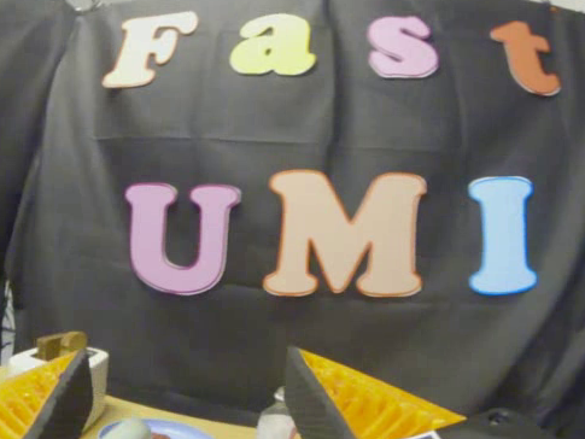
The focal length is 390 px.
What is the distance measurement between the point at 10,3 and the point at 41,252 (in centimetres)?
81.8

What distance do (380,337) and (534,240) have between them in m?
0.435

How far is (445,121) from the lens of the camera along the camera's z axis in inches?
34.63

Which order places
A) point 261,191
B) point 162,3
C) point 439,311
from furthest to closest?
point 162,3 → point 261,191 → point 439,311

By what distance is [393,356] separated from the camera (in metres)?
0.799

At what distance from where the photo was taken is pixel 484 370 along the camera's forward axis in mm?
746

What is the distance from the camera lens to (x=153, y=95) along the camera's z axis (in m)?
0.973

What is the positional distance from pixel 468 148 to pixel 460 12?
0.492m

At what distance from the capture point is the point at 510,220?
811 mm

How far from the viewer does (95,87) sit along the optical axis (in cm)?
96.2

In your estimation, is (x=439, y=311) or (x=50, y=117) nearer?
(x=439, y=311)

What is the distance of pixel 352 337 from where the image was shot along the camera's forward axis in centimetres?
82.3

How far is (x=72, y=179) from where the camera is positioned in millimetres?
906

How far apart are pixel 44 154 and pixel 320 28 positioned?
856 millimetres

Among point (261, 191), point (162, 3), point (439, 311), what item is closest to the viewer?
point (439, 311)

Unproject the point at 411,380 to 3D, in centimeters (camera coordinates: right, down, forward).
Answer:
(28.1, 39.9, 77.8)

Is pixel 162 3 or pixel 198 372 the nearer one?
pixel 198 372

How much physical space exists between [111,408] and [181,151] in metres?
0.720

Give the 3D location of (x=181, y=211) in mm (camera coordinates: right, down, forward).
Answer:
(-264, -21, 919)

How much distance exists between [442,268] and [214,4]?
3.425ft

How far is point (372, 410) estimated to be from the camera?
4.10 inches

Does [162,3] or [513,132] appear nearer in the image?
[513,132]

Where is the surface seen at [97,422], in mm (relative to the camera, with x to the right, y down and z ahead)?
(-344, 461, 597)
